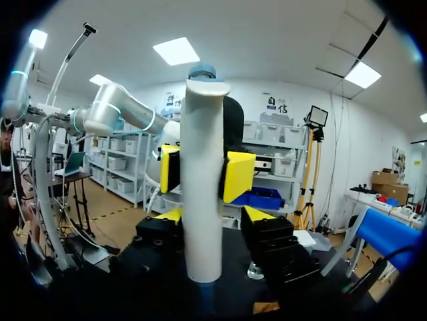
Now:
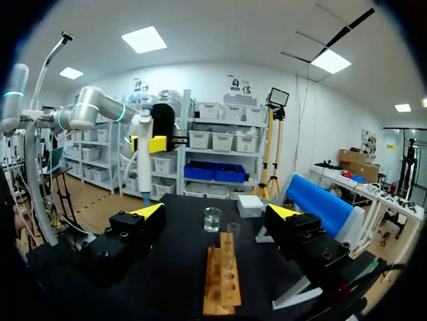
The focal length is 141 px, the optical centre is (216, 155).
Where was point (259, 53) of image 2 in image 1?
[294, 69]
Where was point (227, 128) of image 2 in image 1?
[265, 150]
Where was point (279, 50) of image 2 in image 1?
[314, 65]
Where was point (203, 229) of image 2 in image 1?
[246, 274]
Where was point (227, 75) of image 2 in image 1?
[263, 92]
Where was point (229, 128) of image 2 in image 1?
[266, 149]
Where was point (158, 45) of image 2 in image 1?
[191, 57]
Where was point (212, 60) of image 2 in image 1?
[247, 77]
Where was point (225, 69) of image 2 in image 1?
[260, 87]
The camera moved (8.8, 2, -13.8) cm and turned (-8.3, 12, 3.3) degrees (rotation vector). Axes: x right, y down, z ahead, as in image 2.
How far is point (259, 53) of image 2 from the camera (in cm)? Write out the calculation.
Same point in image 1: (294, 69)
Lens distortion: too large to triangulate
Estimated depth: about 182.8 cm
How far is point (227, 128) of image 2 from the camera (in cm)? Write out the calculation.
Same point in image 1: (265, 150)
Lens distortion: small
Without the rotation = (265, 150) rotated by (8.3, -12, -3.3) degrees = (233, 128)
Parallax in x = 233 - 227 = 6 px, too small to triangulate
Estimated depth: about 230.7 cm
